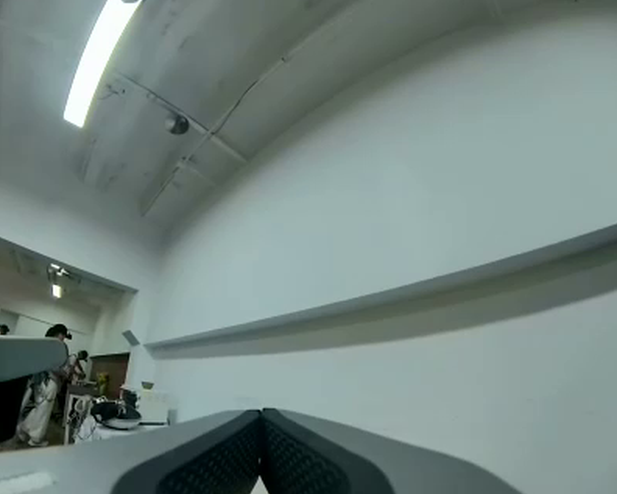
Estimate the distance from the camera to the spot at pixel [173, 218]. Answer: 271.8 centimeters
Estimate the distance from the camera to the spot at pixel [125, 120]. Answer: 171.9 centimeters
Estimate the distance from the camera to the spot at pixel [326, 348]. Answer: 102.5 centimeters
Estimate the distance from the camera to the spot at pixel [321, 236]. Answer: 115.1 centimeters
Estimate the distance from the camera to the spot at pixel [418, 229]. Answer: 87.9 centimeters
